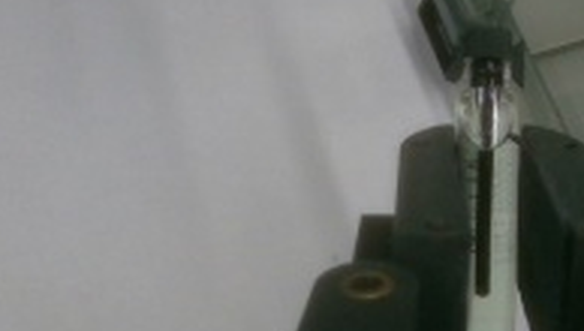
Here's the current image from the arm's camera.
Input: Let me know the depth of pixel (10, 40).
A) 33.1 centimeters B) 21.9 centimeters
Output: B
Input: What's the camera depth reading for pixel (413, 55)?
A) 34.8 centimeters B) 20.4 centimeters
Output: B
Input: What distance separates pixel (305, 49) from the camera?
A) 36.7 centimeters B) 64.5 centimeters C) 20.8 centimeters D) 113.4 centimeters
Output: C
Input: Tell me the distance from the viewpoint to pixel (200, 31).
A) 21.5 centimeters B) 5.3 centimeters C) 10.6 centimeters D) 2.6 centimeters
Output: A
Input: Determine the distance from pixel (305, 49) to pixel (413, 55).
A) 10.9 centimeters B) 3.4 centimeters C) 6.1 centimeters
Output: B
Input: Tell me if pixel (245, 133) is nearer to the camera than 38 centimeters.
A) No B) Yes
Output: B
